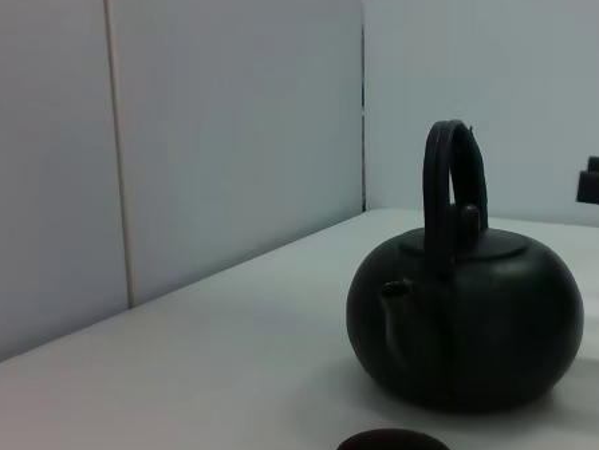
### Which sits closer to the camera, pixel (328, 6) or pixel (371, 320), in this frame? Format: JSON
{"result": "pixel (371, 320)"}

### In this picture, how far from the camera is pixel (525, 93) in centimetres? Format: JSON
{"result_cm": 86.2}

### Tell me how far into the scene pixel (165, 93) sits, measured from the camera. [centimetres] Format: JSON
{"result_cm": 65.5}

### Pixel (528, 70) or pixel (209, 143): which one is farther away from the camera? Format: JSON
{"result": "pixel (528, 70)"}

### Please give distance of pixel (328, 6) from pixel (209, 143). [centimetres] Format: JSON
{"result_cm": 24.1}

### What's the z-distance of pixel (252, 79) from the camera in centimetres? Format: JSON
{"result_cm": 75.2}

